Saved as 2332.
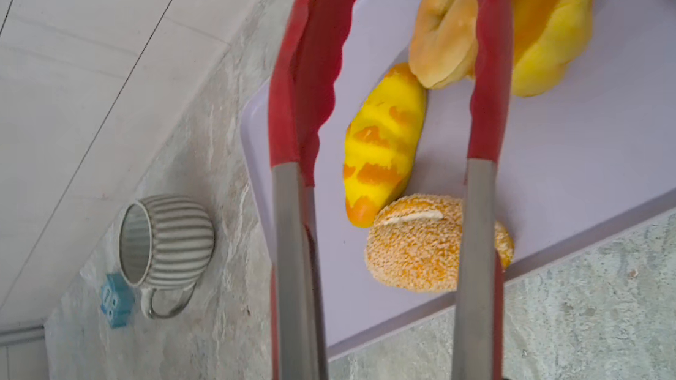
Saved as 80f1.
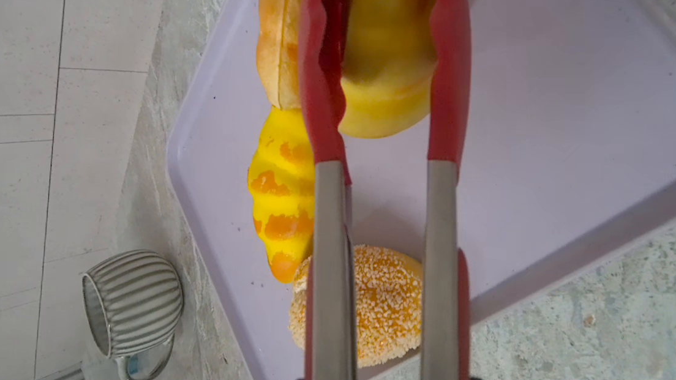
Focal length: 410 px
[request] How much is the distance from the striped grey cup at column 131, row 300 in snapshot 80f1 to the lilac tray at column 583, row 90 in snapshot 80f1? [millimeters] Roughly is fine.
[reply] ~443 millimetres
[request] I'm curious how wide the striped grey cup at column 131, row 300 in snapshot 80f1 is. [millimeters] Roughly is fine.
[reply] ~110 millimetres
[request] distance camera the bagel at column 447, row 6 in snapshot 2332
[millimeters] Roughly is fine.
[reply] ~279 millimetres
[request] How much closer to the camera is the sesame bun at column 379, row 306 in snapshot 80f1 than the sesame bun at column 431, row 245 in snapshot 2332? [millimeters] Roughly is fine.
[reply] 53 millimetres
